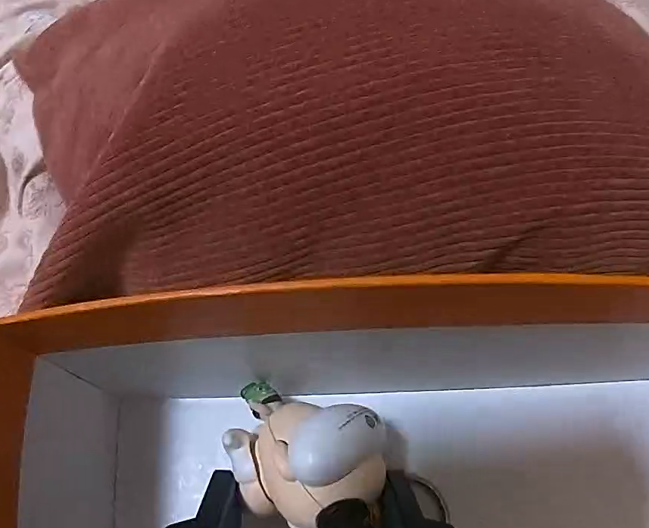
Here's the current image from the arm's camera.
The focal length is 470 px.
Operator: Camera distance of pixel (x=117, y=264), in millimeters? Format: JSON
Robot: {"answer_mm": 144}
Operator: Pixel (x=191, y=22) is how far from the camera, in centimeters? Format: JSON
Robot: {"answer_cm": 13.3}
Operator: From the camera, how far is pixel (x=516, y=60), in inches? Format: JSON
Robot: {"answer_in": 4.8}
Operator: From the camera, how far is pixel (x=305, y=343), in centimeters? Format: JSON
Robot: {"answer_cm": 9.7}
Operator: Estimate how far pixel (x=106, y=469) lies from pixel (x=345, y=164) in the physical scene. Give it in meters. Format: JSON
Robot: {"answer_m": 0.111}
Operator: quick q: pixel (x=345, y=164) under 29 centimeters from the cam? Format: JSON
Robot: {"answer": true}
